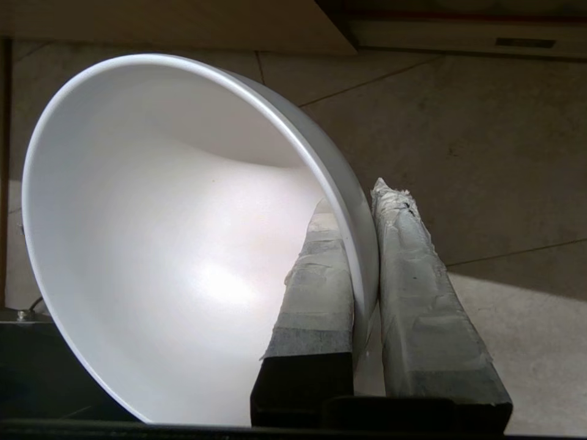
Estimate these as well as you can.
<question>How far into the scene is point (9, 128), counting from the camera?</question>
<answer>Roughly 101.5 cm</answer>
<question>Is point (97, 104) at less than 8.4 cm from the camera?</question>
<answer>No</answer>
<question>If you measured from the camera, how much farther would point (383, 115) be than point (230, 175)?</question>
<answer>Roughly 52.6 cm</answer>
